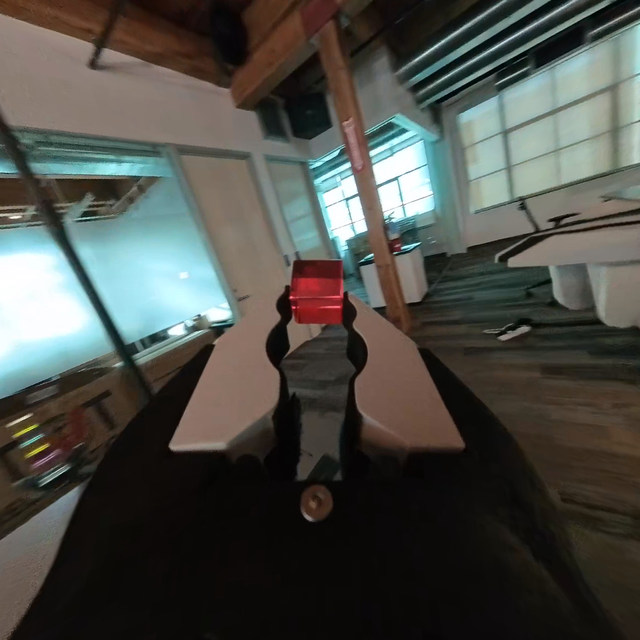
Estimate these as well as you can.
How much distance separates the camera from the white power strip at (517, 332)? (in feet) 7.3 feet
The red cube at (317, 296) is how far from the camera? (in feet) 0.4 feet
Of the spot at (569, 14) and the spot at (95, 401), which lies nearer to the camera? the spot at (95, 401)
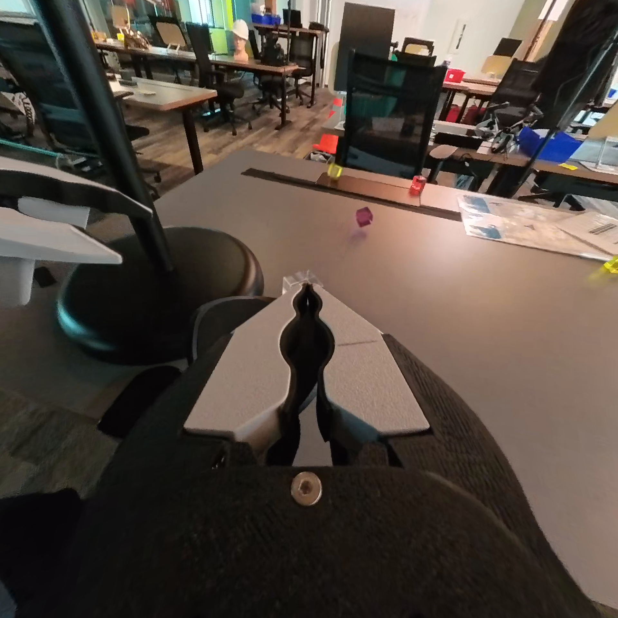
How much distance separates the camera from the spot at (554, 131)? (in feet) 4.3 feet
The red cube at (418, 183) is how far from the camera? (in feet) 2.1 feet
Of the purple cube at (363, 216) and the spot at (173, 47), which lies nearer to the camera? the purple cube at (363, 216)
